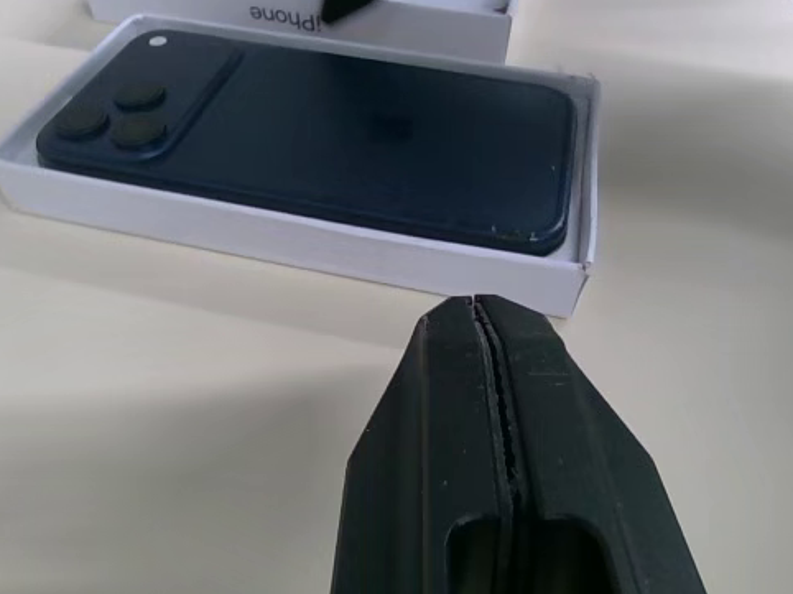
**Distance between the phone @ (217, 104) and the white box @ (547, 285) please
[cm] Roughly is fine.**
Straight line: 11 cm.

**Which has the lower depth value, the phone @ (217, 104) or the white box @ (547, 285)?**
The white box is nearer.

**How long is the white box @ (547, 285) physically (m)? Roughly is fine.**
close to 0.17 m

